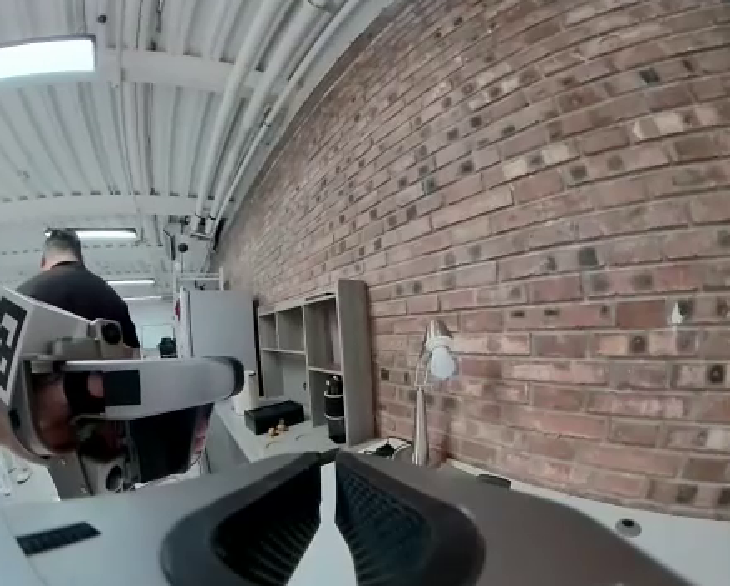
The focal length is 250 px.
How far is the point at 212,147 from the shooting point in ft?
5.075

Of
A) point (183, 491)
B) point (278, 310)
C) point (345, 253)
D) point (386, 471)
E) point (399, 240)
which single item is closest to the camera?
point (183, 491)

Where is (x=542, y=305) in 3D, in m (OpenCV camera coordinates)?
(0.403, 0.017, 0.532)

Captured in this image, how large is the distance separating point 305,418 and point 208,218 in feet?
8.860

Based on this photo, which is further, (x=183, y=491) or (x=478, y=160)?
(x=478, y=160)

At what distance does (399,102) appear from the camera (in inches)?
33.49

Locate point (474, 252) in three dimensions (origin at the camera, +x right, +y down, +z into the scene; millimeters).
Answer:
(289, -110, 664)

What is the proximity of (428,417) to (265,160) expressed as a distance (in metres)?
2.151

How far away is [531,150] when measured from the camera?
0.546 m

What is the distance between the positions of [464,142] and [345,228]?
0.576 meters

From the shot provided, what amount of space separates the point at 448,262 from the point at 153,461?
2.459 feet

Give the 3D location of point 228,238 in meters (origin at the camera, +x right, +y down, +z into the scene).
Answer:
(-1.706, -0.738, 2.944)

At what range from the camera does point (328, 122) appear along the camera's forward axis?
1.206 metres

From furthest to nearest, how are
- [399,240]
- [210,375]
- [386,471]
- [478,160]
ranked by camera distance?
[399,240] > [478,160] > [210,375] > [386,471]

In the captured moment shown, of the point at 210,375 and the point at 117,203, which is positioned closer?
the point at 210,375

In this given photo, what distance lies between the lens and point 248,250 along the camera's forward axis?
222.6cm

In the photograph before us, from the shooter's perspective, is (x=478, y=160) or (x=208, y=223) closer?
(x=478, y=160)

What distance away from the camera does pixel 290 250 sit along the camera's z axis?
4.961 feet

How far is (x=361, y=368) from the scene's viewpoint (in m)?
0.894

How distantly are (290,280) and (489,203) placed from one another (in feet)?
3.847

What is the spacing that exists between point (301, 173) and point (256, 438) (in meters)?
1.410

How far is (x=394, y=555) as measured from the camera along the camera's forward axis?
58 millimetres

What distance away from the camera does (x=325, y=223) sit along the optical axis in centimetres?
121.1
